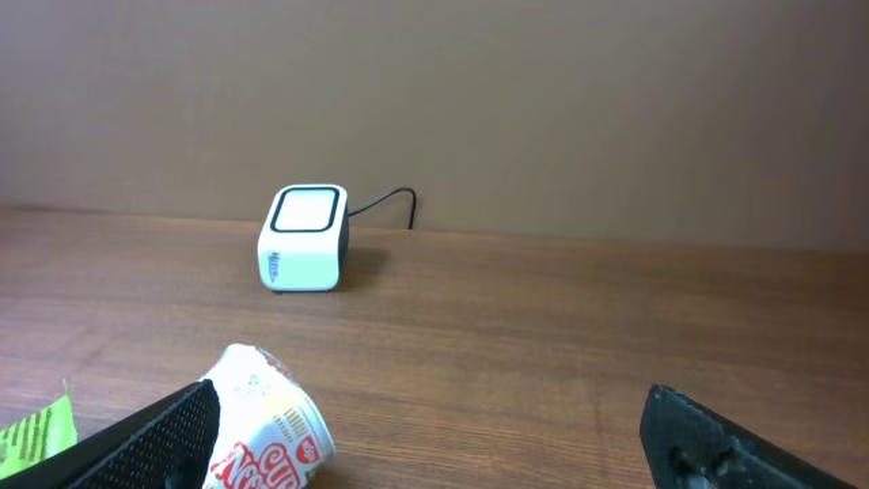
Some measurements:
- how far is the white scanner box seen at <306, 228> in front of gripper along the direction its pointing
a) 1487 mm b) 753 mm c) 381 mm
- c
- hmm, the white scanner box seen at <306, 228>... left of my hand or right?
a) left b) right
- a
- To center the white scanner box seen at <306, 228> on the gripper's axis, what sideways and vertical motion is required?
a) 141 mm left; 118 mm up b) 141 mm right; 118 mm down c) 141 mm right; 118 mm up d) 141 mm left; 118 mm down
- d
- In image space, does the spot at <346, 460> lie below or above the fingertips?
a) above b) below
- b
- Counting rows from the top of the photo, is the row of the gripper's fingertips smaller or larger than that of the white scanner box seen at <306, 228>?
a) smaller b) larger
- b
